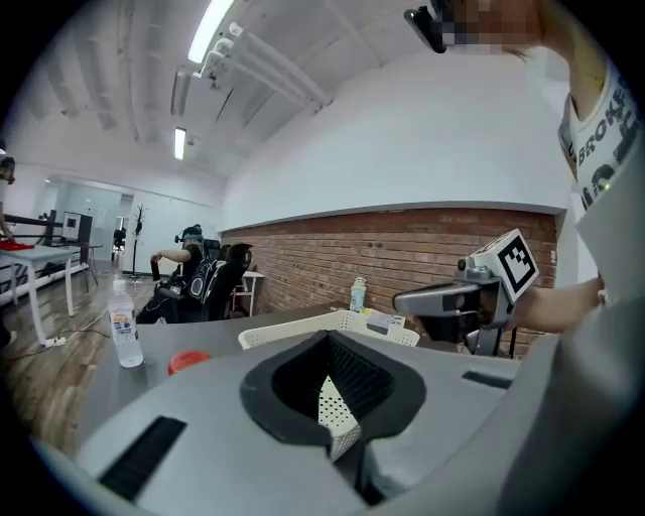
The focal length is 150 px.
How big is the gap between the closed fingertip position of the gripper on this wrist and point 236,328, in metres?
0.581

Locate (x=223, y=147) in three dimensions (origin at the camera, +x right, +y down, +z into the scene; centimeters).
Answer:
(-222.6, -240.7, 259.2)

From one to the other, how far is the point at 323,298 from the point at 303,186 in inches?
41.18

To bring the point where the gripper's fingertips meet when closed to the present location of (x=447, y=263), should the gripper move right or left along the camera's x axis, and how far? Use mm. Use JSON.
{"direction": "right", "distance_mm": 675}

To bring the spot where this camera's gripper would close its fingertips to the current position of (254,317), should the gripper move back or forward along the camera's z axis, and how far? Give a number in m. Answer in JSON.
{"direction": "forward", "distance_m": 0.532}

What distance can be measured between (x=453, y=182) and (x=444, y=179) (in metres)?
0.046

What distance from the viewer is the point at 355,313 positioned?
47.4 cm

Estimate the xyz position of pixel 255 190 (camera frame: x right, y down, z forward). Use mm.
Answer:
(-1078, -1029, 2187)

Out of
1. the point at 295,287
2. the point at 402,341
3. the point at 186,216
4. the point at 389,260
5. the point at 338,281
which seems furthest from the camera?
the point at 186,216

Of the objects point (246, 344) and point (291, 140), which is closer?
point (246, 344)

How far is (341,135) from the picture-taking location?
1.143 m

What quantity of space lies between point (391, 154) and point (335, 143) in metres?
0.588

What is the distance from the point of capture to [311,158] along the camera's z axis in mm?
1360

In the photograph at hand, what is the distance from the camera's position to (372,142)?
3.070 feet

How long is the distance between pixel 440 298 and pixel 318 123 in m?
1.957

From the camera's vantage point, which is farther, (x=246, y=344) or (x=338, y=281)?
(x=338, y=281)

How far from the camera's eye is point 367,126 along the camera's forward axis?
0.973m

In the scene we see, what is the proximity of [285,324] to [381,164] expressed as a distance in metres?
1.050

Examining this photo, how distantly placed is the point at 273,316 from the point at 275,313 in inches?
1.79

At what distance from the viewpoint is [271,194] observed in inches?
70.85

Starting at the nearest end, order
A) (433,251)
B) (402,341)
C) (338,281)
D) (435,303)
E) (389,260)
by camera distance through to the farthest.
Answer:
(435,303)
(402,341)
(433,251)
(389,260)
(338,281)

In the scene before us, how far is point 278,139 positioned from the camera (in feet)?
6.462

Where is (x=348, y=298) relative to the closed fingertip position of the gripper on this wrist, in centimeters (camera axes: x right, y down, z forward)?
(17.3, 26.4, 98.2)

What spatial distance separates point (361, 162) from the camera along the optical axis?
98.7 centimetres

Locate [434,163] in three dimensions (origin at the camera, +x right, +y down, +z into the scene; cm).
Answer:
(62.3, -51.7, 66.4)

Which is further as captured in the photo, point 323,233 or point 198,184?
point 198,184

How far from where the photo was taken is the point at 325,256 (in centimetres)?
128.1
